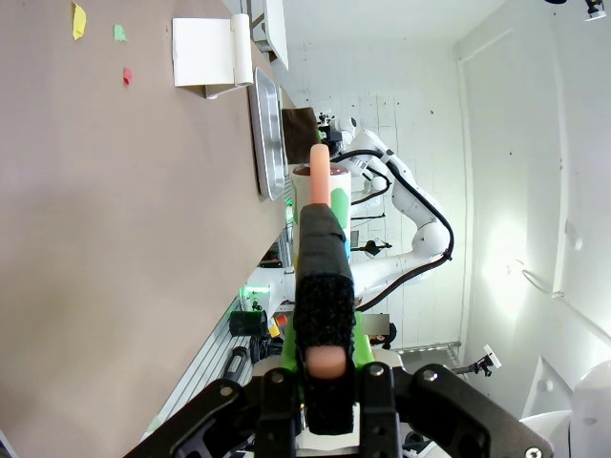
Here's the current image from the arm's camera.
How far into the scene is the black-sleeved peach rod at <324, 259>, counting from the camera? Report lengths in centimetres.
11.1 centimetres
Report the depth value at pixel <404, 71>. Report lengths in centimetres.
400.9 centimetres
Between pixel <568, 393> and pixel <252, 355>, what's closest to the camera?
pixel <252, 355>
